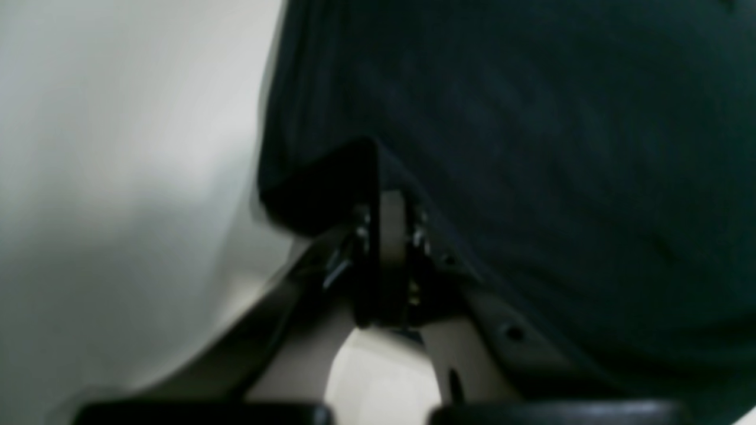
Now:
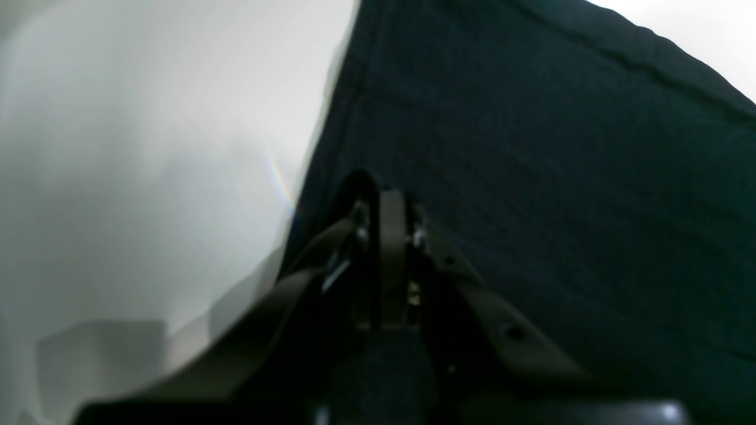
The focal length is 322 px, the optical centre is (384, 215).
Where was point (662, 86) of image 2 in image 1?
out of view
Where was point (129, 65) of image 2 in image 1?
out of view
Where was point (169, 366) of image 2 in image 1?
[201, 155]
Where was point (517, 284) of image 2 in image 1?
[481, 87]
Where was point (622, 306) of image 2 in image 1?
[571, 102]
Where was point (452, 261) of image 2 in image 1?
on the gripper
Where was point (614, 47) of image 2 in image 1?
out of view
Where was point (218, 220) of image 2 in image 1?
[224, 50]
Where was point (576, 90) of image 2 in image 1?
out of view
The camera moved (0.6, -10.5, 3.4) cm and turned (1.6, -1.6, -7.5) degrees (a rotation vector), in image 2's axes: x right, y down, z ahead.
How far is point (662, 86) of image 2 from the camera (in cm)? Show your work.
In image 1: out of view, so can't triangulate
Depth by eye ~ 23.0 cm
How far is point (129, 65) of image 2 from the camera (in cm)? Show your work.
In image 1: out of view, so can't triangulate
Depth by eye ~ 17.1 cm
